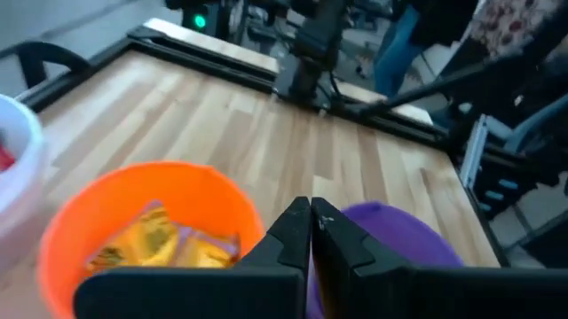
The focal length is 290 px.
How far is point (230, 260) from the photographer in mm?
268

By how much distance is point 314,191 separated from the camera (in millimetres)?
447

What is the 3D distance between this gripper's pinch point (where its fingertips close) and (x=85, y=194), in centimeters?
20.0

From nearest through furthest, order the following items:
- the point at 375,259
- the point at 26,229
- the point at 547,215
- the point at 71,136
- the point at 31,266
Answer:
the point at 375,259 < the point at 31,266 < the point at 26,229 < the point at 71,136 < the point at 547,215

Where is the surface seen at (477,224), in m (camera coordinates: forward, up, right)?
(0.499, -0.109, 0.334)

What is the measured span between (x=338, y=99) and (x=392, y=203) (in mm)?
263

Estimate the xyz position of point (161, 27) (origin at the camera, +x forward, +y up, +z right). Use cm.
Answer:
(67.4, 32.0, -29.3)

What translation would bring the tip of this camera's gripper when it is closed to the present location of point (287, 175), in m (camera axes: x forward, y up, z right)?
(0.345, -0.003, -0.007)

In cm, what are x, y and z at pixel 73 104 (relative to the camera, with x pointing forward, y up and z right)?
(43.1, 8.8, -32.2)

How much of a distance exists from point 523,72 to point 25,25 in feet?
9.577

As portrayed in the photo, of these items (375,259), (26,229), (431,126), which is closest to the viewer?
(375,259)

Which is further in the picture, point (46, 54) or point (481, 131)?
point (481, 131)

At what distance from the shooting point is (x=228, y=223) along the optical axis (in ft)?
0.901

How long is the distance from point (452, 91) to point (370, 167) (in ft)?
0.749

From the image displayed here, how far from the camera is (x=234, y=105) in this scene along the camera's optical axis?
1.810 ft

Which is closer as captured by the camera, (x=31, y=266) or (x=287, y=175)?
(x=31, y=266)

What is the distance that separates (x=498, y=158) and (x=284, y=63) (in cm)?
54.4

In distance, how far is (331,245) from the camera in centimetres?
7.4

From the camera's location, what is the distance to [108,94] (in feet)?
1.542

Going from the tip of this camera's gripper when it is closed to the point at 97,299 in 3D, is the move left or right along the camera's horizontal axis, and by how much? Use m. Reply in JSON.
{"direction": "left", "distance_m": 0.033}

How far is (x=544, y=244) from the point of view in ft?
5.284

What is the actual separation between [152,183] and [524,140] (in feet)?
5.293

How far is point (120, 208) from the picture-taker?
0.257 meters

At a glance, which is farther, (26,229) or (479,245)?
(479,245)

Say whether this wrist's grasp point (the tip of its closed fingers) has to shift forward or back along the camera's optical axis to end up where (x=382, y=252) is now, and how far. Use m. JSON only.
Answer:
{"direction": "back", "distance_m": 0.044}

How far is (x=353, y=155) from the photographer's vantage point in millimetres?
544

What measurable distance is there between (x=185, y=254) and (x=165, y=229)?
0.029m
